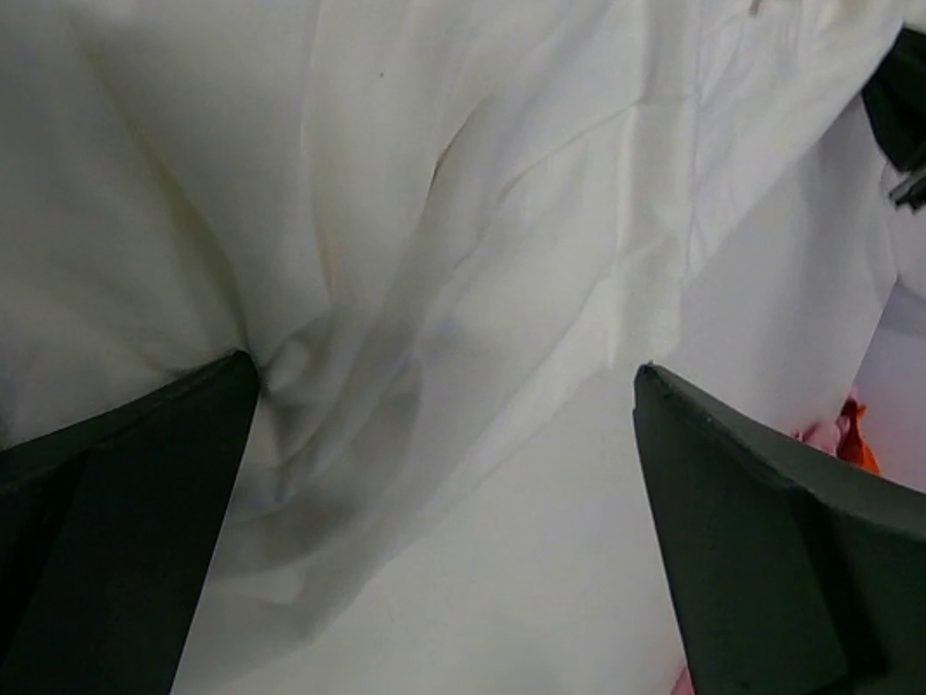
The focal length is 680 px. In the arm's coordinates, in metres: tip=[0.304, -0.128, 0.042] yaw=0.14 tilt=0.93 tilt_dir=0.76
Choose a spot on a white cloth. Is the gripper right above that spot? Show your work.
White cloth: at (419, 134)
Spot straight below the gripper: (353, 334)
Gap right in the picture ≈ 0.023 m
Gap up in the picture ≈ 0.045 m
Picture right, in the arm's axes = (cos(yaw), sin(yaw)) = (cos(0.14), sin(0.14)) = (0.990, 0.140)
Picture up, in the arm's axes = (-sin(yaw), cos(yaw)) = (-0.140, 0.990)
Move = gap right × picture right + gap up × picture up = 0.023 × (0.990, 0.140) + 0.045 × (-0.140, 0.990) = (0.016, 0.048) m
Target = tip + move = (0.304, -0.128) + (0.016, 0.048) = (0.320, -0.080) m
Distance to move = √(0.016² + 0.048²) = 0.051 m
Lined up (within 0.02 m)? 0.051 ≥ 0.02, so no
